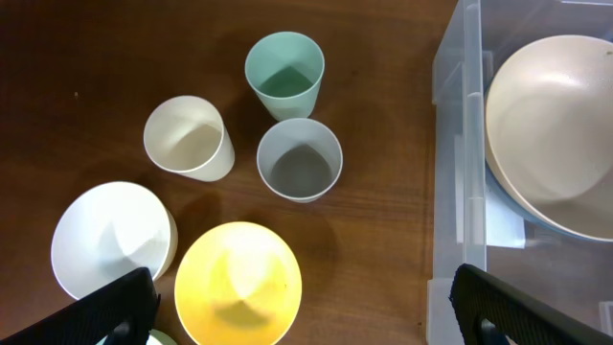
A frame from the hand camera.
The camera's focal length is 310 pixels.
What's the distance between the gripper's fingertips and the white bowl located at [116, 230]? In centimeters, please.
33.9 cm
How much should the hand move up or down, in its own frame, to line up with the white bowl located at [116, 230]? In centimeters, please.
Down 14.2 cm
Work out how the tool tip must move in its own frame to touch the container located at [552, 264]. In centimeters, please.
Right 26.0 cm, then down 15.7 cm, then forward 18.1 cm
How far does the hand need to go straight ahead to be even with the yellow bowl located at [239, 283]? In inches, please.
6.9 in
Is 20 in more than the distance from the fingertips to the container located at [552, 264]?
Yes
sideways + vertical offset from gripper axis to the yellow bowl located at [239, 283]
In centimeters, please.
Left 7.1 cm, then down 18.0 cm
